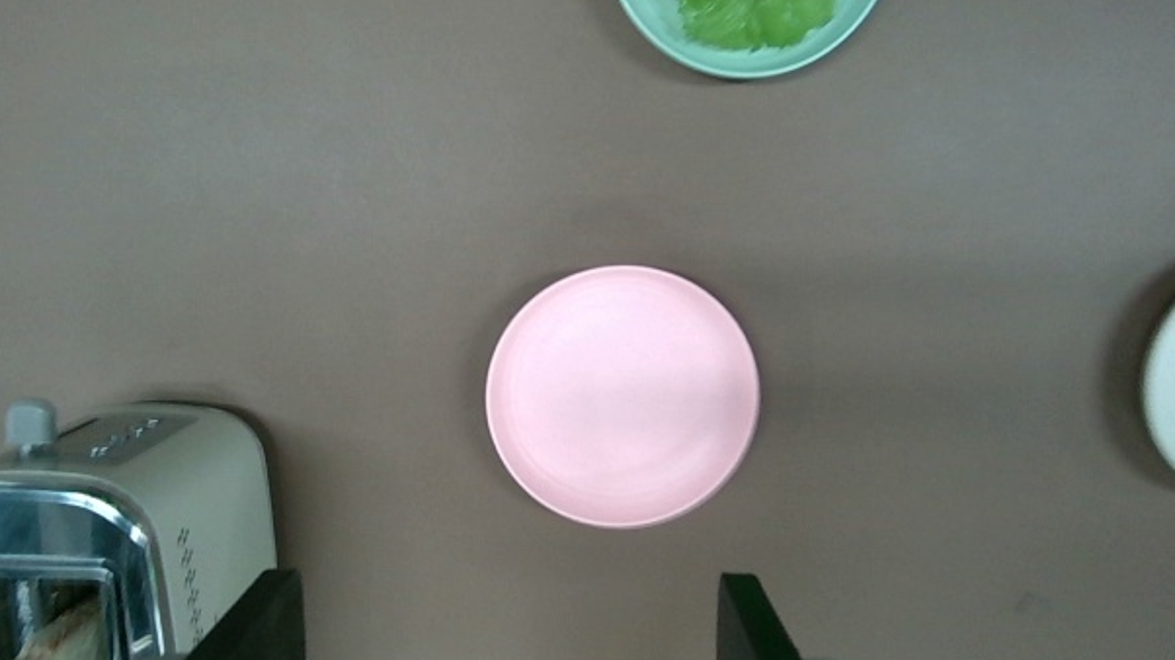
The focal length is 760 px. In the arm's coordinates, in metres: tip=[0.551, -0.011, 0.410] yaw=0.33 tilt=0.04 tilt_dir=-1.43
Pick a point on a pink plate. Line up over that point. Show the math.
Pink plate: at (621, 387)
Where the gripper would land: (547, 348)
Offset right in the image ≈ 0.056 m
Offset up in the image ≈ -0.032 m
Image right, in the arm's axes = (cos(yaw), sin(yaw)) = (cos(0.33), sin(0.33)) = (0.946, 0.324)
Image up, in the arm's axes = (-sin(yaw), cos(yaw)) = (-0.324, 0.946)
Move = offset right × image right + offset up × image up = 0.056 × (0.946, 0.324) + (-0.032) × (-0.324, 0.946) = (0.063, -0.012) m
Target = tip + move = (0.551, -0.011) + (0.063, -0.012) = (0.614, -0.023) m
Length of the move = √(0.063² + (-0.012)²) = 0.064 m
Lined up before moving (within 0.02 m)? 0.064 ≥ 0.02, so no
